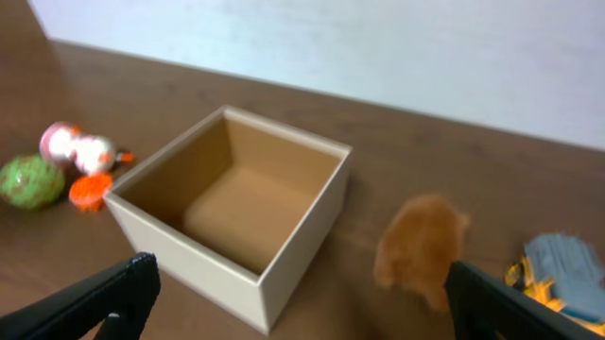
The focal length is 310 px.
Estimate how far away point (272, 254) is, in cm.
36.0
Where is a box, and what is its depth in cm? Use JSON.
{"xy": [228, 203], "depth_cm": 41.6}
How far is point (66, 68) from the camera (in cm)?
72.0
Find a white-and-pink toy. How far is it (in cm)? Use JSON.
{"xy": [68, 146], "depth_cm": 44.3}
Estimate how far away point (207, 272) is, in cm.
27.0
